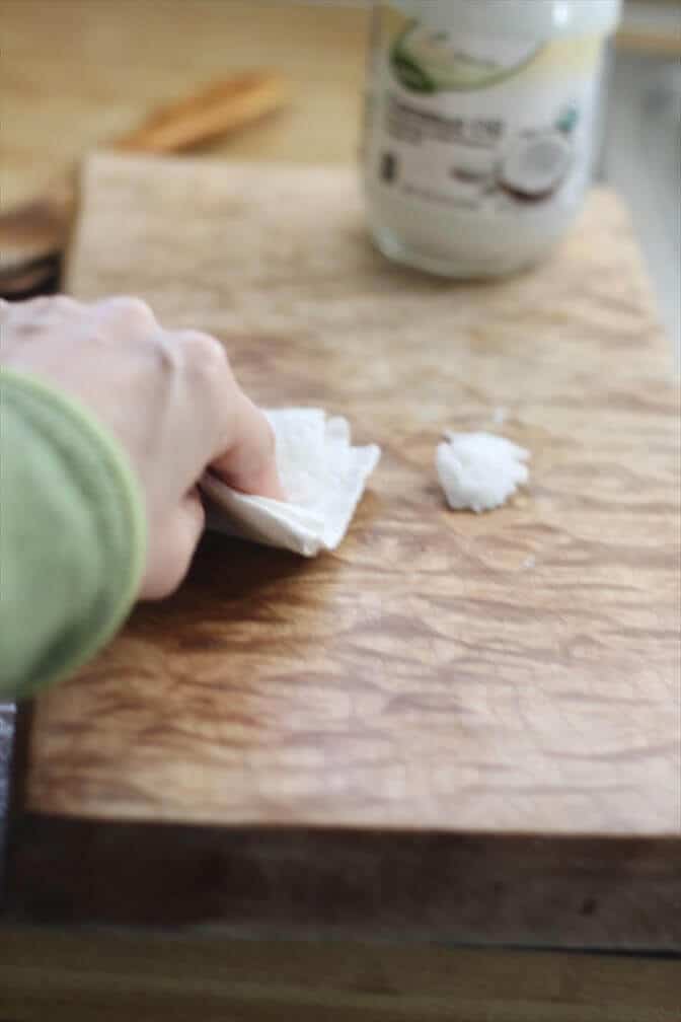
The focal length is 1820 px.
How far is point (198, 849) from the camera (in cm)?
49.5
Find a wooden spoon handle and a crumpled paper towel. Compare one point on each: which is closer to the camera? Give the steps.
Wooden spoon handle: pixel (209, 115), depth: about 82.1 cm
Crumpled paper towel: pixel (303, 484), depth: about 57.7 cm
Comparison: 57.7 < 82.1
Answer: crumpled paper towel
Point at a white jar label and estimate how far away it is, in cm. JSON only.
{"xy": [479, 117], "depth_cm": 65.8}
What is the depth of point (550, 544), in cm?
57.7
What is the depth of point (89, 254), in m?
0.69
